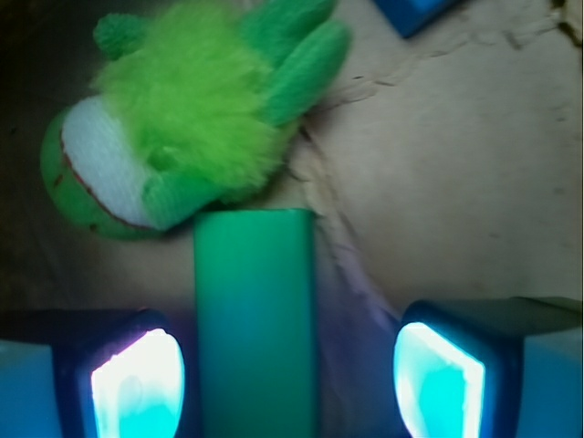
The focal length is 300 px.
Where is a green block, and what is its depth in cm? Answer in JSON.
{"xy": [254, 255], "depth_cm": 8.2}
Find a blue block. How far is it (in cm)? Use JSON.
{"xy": [408, 15], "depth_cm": 9.2}
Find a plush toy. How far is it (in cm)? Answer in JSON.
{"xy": [205, 86], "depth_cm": 6.7}
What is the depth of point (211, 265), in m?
0.084
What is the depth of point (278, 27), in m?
0.066
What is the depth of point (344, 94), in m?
0.100
